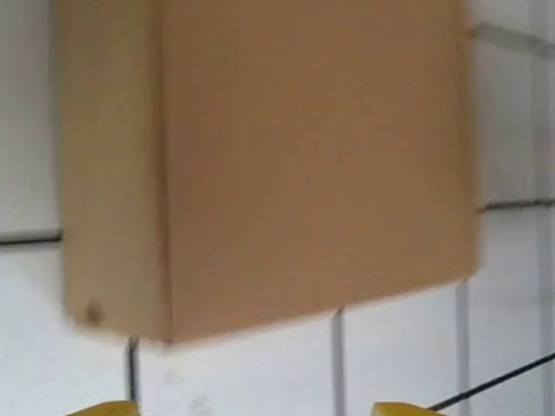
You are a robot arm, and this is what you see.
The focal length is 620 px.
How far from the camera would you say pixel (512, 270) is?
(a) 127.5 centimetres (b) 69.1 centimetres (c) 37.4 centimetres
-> c
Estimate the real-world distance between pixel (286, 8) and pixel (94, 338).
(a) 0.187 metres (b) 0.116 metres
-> b
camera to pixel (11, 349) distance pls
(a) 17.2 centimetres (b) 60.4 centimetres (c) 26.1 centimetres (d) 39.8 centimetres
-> a
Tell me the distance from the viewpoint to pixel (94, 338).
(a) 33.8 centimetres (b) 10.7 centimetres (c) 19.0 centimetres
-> c
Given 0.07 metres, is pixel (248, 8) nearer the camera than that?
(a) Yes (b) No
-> b
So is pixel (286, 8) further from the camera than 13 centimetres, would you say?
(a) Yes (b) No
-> a
